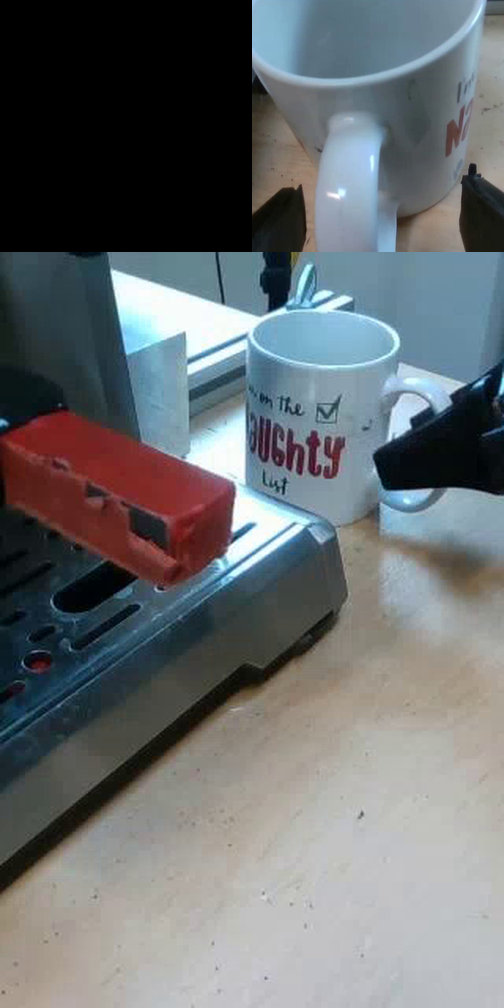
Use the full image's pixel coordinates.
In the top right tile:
What's the camera's distance to pixel (321,98)?
A) 46 millimeters
B) 94 millimeters
Answer: B
depth from camera for pixel (297,17)
A) 69 millimeters
B) 268 millimeters
C) 529 millimeters
D) 136 millimeters
Answer: D
So how far away from us is pixel (255,111) in this picture?
A) 78 millimeters
B) 219 millimeters
C) 131 millimeters
D) 47 millimeters
Answer: B
ok so pixel (267,194) and pixel (283,219), which one is further away from the camera in this shot
A) pixel (267,194)
B) pixel (283,219)
Answer: A
Where along the depth axis is pixel (423,86), counting from the camera?
A) 151 millimeters
B) 96 millimeters
Answer: B
How far from the camera would you say pixel (358,84) is?
A) 89 millimeters
B) 42 millimeters
Answer: A
